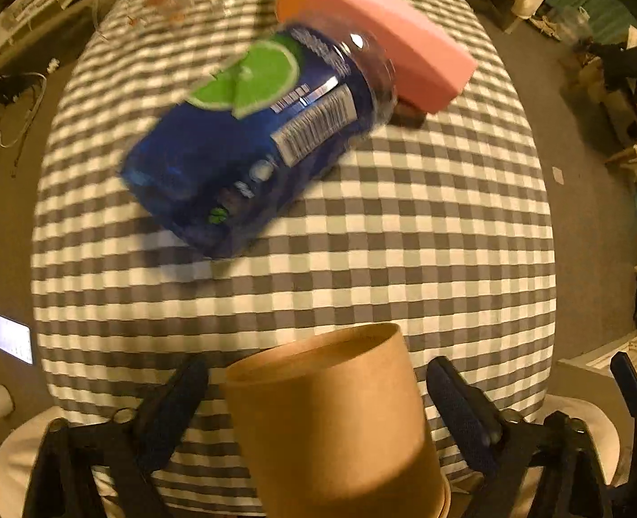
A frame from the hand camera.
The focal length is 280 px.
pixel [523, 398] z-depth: 149 mm
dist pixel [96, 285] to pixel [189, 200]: 106 mm
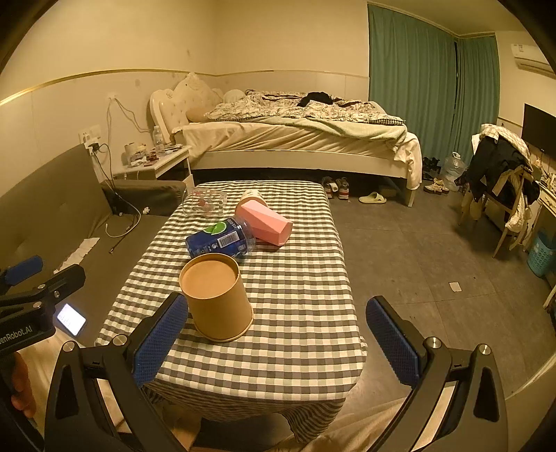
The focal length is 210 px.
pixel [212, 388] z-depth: 194 mm
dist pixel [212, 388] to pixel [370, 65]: 3360 mm
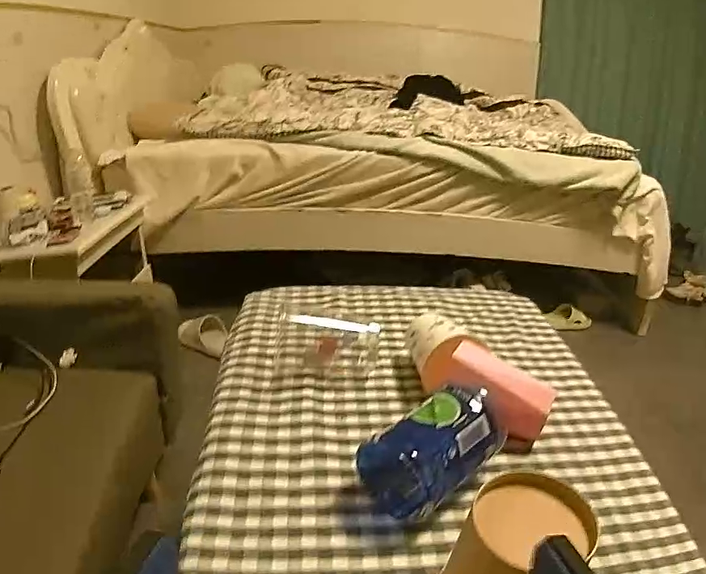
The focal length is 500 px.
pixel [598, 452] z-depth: 393 mm
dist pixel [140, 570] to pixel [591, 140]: 1781 mm
